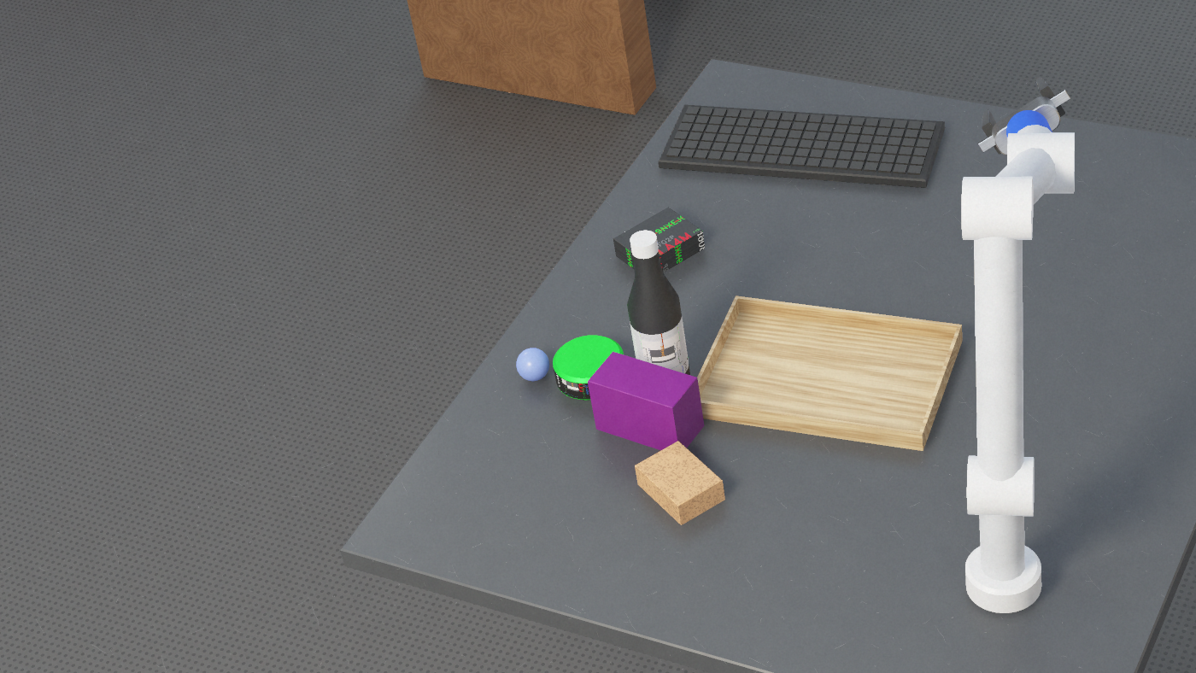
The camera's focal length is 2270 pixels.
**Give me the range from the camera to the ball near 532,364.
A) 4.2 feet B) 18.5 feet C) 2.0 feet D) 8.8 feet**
D)

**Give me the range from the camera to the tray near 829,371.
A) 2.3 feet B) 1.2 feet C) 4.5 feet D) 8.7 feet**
D)

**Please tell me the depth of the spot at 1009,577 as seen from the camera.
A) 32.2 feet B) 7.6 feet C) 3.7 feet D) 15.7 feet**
B)

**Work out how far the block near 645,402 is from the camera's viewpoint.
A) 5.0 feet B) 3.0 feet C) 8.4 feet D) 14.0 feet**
C)

